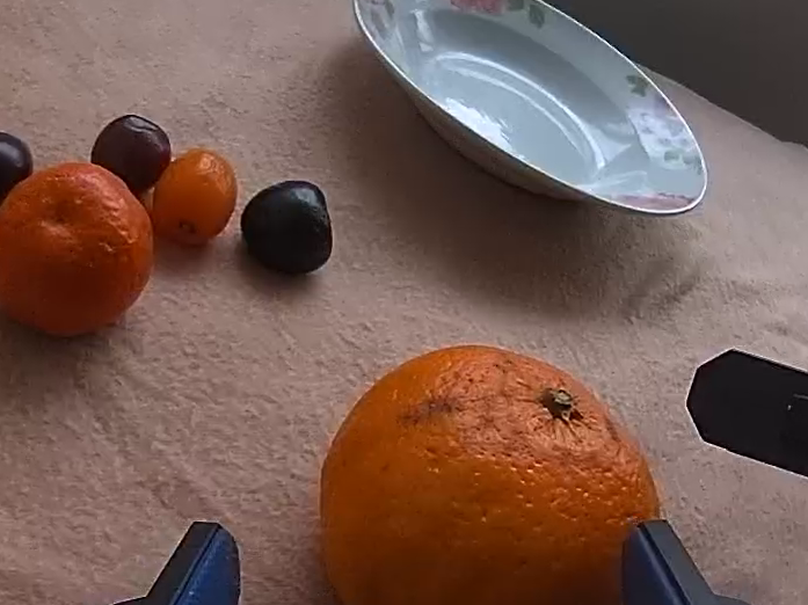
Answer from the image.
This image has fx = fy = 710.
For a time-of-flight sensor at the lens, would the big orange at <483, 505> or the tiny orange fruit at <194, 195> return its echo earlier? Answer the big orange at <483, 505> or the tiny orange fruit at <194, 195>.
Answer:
The big orange.
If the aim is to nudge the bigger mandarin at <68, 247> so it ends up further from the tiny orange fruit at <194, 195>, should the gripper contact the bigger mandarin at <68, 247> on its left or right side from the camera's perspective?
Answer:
Right.
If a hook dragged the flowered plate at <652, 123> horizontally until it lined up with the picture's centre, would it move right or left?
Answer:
Left.
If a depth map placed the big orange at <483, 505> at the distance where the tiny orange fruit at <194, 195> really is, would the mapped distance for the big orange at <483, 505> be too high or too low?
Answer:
Too high.
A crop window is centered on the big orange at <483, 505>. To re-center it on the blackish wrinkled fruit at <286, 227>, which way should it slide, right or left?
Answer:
Left.
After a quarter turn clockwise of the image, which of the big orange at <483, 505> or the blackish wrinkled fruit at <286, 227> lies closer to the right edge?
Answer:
The blackish wrinkled fruit.
